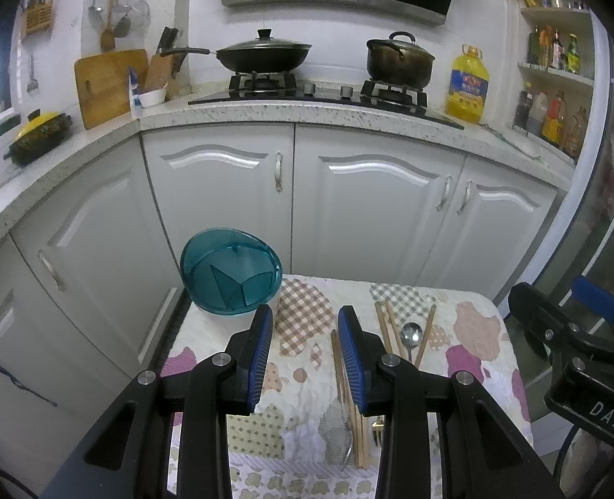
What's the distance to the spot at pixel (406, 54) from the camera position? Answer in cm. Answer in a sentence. That's 52.8 cm.
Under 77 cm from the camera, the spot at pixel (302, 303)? yes
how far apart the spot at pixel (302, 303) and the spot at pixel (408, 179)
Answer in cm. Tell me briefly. ~42.6 cm
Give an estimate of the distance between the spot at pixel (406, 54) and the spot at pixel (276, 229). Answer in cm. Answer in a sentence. I'd say 67.5 cm.
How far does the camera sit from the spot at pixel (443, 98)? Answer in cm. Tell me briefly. Looks like 84.8 cm.
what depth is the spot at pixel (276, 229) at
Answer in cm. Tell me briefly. 74.2 cm, roughly.
